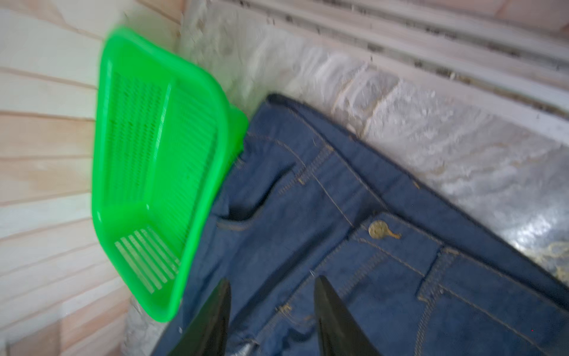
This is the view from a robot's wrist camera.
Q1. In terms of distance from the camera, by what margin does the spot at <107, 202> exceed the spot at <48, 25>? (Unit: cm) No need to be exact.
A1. The spot at <107, 202> is farther by 14 centimeters.

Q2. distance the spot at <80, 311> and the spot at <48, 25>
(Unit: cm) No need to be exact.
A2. Looks like 62 centimeters.

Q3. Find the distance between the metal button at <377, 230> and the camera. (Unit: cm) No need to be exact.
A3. The camera is 22 centimeters from the metal button at <377, 230>.

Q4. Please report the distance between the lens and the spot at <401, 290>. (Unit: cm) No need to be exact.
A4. I'd say 23 centimeters.

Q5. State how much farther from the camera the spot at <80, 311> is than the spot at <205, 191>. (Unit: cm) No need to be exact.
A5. The spot at <80, 311> is 30 centimeters farther back.

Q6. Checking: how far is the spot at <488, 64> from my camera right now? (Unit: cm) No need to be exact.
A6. The depth is 19 centimeters.

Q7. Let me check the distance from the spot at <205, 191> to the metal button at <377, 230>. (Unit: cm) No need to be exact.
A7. approx 20 centimeters

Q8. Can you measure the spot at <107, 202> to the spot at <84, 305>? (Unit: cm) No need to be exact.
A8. Around 34 centimeters.

